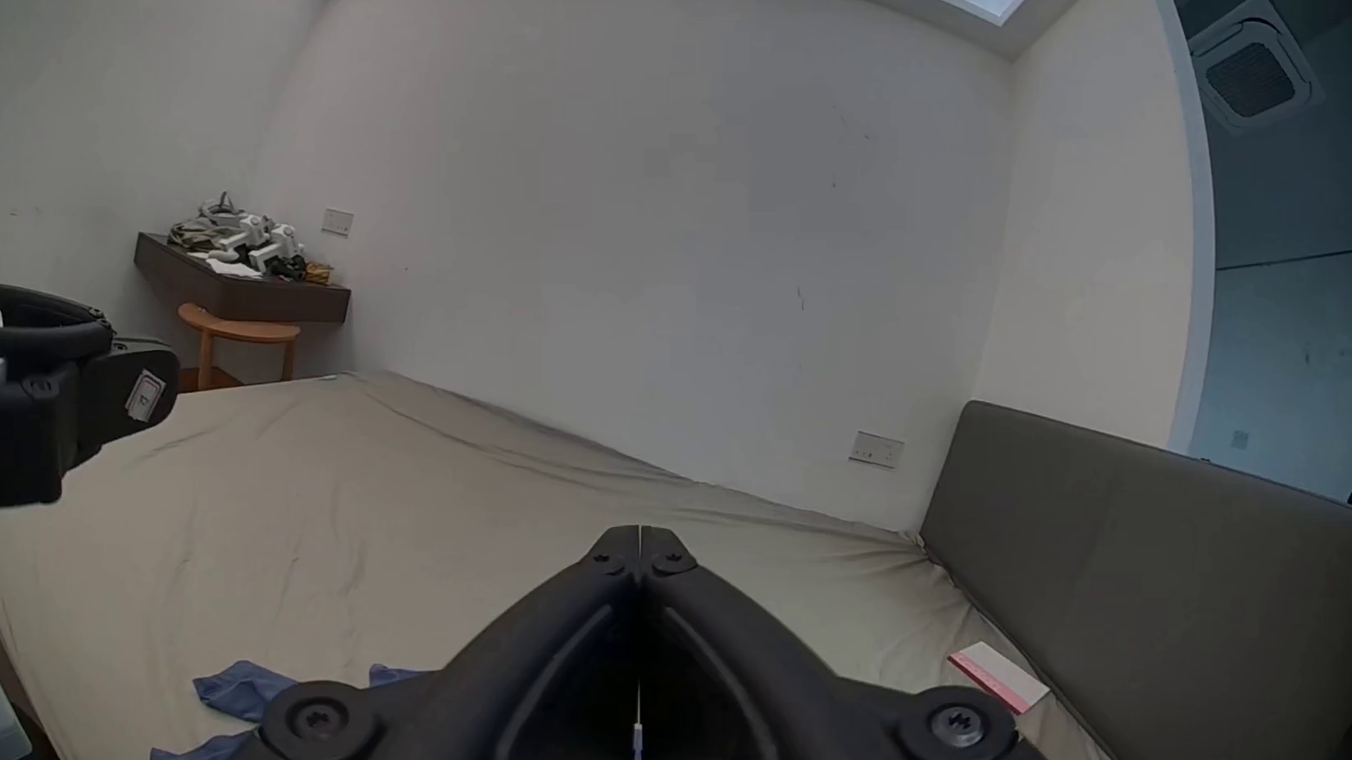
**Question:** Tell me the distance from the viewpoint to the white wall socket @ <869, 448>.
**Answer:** 136.4 cm

